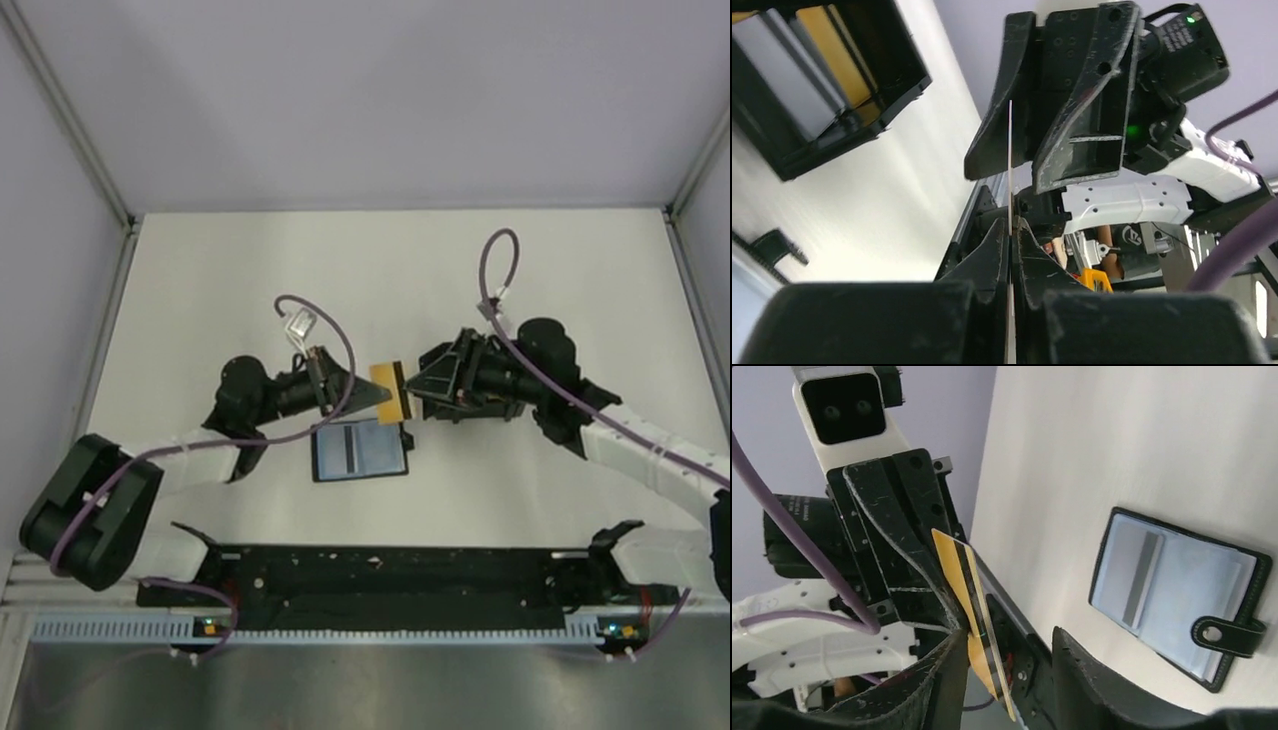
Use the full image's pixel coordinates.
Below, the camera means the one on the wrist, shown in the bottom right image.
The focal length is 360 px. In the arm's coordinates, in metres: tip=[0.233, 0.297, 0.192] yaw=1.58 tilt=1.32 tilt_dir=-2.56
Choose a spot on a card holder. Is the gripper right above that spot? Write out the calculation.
Card holder: pixel (1179, 594)
Spot straight below the gripper: (1238, 629)
Gap right in the picture ≈ -0.055 m
Gap up in the picture ≈ 0.025 m
Picture right, in the arm's axes = (cos(yaw), sin(yaw)) = (cos(1.58), sin(1.58)) = (-0.009, 1.000)
Picture up, in the arm's axes = (-sin(yaw), cos(yaw)) = (-1.000, -0.009)
Move = gap right × picture right + gap up × picture up = -0.055 × (-0.009, 1.000) + 0.025 × (-1.000, -0.009) = (-0.025, -0.055) m
Target = tip + move = (0.233, 0.297) + (-0.025, -0.055) = (0.208, 0.242) m
Length of the move = √((-0.025)² + (-0.055)²) = 0.060 m
Lined up (within 0.02 m)? 0.060 ≥ 0.02, so no
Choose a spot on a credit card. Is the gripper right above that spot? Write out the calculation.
Credit card: pixel (963, 584)
Spot straight below the gripper: (1238, 629)
Gap right in the picture ≈ -0.018 m
Gap up in the picture ≈ 0.022 m
Picture right, in the arm's axes = (cos(yaw), sin(yaw)) = (cos(1.58), sin(1.58)) = (-0.009, 1.000)
Picture up, in the arm's axes = (-sin(yaw), cos(yaw)) = (-1.000, -0.009)
Move = gap right × picture right + gap up × picture up = -0.018 × (-0.009, 1.000) + 0.022 × (-1.000, -0.009) = (-0.022, -0.018) m
Target = tip + move = (0.233, 0.297) + (-0.022, -0.018) = (0.211, 0.279) m
Length of the move = √((-0.022)² + (-0.018)²) = 0.028 m
Lined up (within 0.02 m)? 0.028 ≥ 0.02, so no
